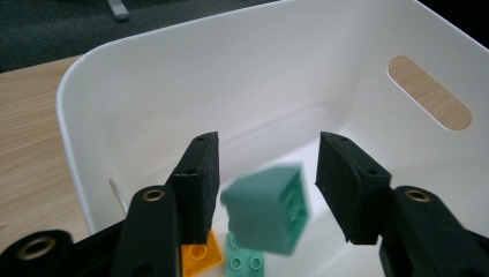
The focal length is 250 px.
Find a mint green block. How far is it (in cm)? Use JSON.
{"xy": [245, 261], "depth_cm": 19.9}
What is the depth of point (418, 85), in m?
0.376
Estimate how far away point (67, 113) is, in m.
0.105
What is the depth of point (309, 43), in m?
0.218
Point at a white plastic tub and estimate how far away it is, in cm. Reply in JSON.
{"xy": [265, 73], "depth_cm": 21.9}
